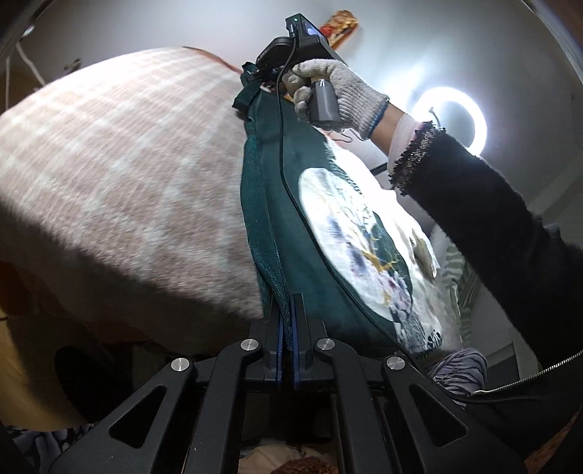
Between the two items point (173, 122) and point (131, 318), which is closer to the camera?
point (131, 318)

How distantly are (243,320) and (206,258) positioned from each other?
4.5cm

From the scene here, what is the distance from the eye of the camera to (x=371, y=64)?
0.454m

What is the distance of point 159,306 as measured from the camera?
0.363 ft

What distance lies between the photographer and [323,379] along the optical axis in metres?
0.064

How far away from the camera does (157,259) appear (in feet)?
0.365

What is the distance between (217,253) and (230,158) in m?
0.110

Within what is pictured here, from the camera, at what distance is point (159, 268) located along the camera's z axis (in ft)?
0.360

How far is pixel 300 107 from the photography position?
202 millimetres

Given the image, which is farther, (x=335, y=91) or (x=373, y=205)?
(x=373, y=205)

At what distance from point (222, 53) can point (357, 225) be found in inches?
23.05

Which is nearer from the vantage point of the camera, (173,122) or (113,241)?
(113,241)

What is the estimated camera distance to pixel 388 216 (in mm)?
491

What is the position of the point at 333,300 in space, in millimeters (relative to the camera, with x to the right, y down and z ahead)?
(39, 50, 189)

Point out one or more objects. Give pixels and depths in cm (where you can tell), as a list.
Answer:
- dark green garment [290, 243]: 19.2 cm
- lit ring lamp [450, 120]
- pink-and-white checked blanket [128, 175]: 12.1 cm

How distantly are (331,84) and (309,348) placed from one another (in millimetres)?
249

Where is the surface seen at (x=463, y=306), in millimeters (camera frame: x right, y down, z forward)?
(1030, 373, 993)

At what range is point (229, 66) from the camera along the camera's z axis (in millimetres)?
417
